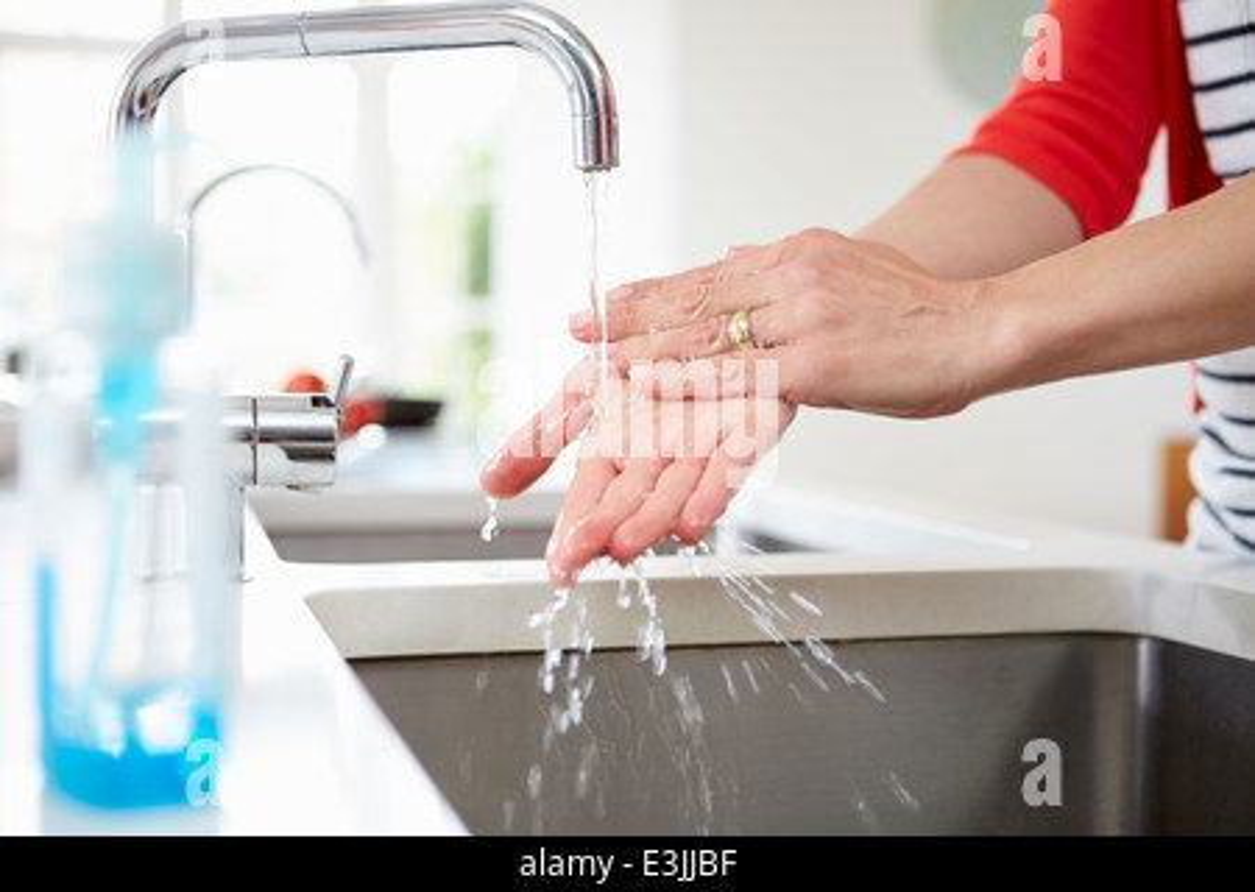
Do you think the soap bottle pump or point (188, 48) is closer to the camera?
soap bottle pump

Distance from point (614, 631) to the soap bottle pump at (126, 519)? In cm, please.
31.6

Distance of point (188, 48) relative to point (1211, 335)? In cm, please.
40.6

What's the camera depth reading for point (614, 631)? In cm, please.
93.5

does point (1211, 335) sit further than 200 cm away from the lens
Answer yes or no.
no

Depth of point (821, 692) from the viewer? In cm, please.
95.8

